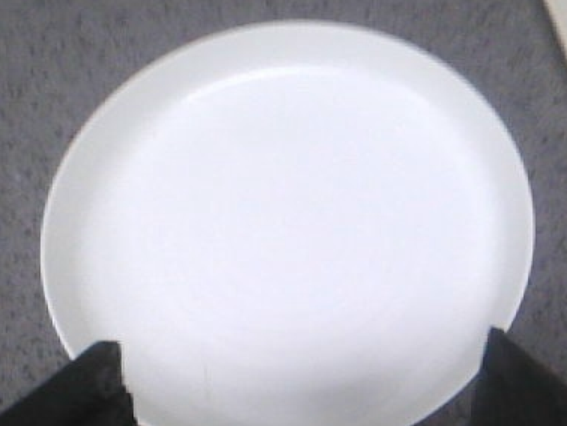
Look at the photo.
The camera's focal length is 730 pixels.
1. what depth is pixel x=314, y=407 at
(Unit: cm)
About 25.7cm.
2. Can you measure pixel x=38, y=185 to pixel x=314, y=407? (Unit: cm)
About 15.4cm.
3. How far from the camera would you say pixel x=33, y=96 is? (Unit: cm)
About 34.0cm.
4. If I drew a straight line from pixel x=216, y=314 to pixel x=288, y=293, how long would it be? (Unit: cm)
About 2.9cm.
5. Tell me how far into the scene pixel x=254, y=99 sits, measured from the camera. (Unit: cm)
About 32.1cm.
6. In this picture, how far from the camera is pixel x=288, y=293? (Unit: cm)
About 28.1cm.
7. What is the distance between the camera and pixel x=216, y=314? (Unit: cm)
About 28.2cm.
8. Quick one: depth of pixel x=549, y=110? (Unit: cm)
About 30.2cm.
